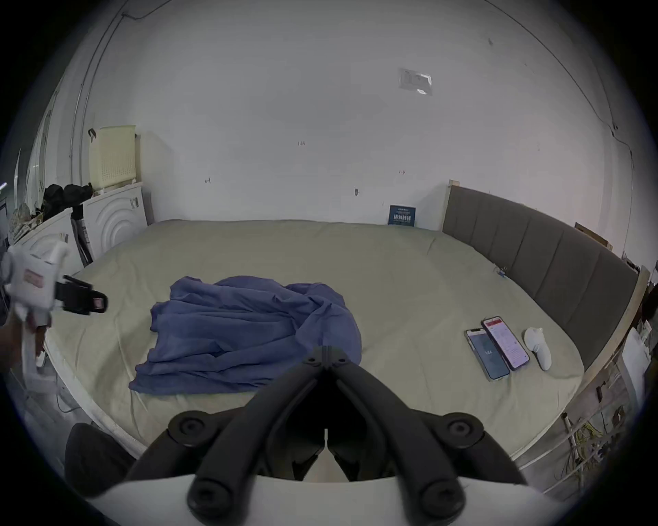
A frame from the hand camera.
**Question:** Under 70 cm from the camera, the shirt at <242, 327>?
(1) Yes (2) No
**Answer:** (1)

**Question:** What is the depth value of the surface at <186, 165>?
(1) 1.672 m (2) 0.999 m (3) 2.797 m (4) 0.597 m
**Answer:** (2)

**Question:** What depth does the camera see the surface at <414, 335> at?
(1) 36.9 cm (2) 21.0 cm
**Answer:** (1)

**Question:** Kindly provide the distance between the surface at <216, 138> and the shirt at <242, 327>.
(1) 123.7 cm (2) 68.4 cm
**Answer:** (1)

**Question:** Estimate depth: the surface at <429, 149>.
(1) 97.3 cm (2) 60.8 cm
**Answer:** (1)

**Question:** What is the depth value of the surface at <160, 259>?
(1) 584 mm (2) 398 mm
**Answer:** (1)

